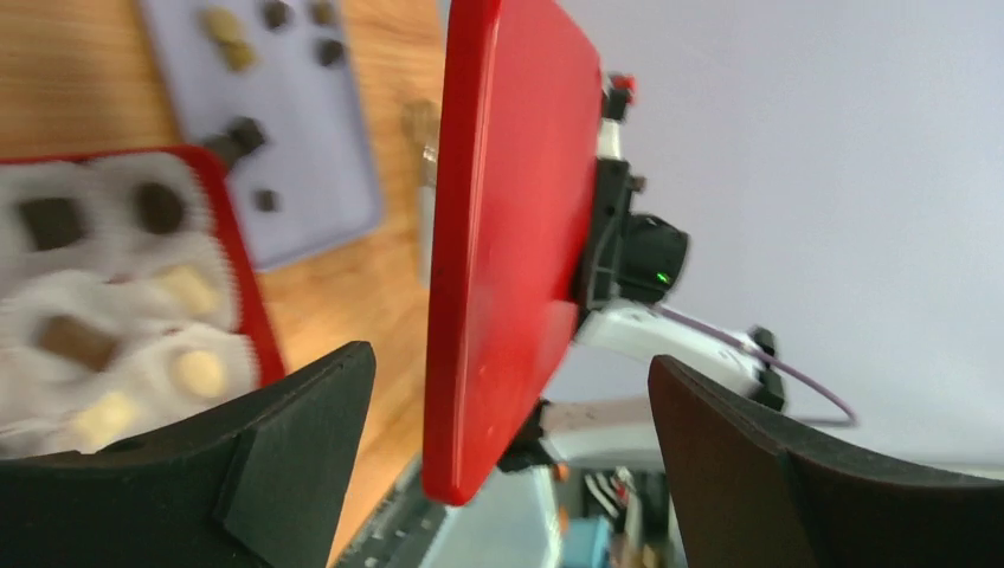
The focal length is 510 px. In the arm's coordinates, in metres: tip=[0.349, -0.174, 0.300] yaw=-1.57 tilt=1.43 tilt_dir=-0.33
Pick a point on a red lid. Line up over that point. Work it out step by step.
Red lid: at (525, 79)
Going straight down, the gripper lands at: (455, 356)
Gap right in the picture ≈ -0.012 m (as if seen from straight overhead; perspective puts the point's pixel right of the landing spot)
Gap up in the picture ≈ 0.087 m
Picture right, in the arm's axes = (cos(yaw), sin(yaw)) = (cos(-1.57), sin(-1.57)) = (0.001, -1.000)
Picture up, in the arm's axes = (-sin(yaw), cos(yaw)) = (1.000, 0.001)
Move = gap right × picture right + gap up × picture up = -0.012 × (0.001, -1.000) + 0.087 × (1.000, 0.001) = (0.087, 0.012) m
Target = tip + move = (0.349, -0.174) + (0.087, 0.012) = (0.436, -0.162) m
Distance to move = √(0.087² + 0.012²) = 0.088 m
Lined up to begin with (within 0.02 m)? 0.088 ≥ 0.02, so no
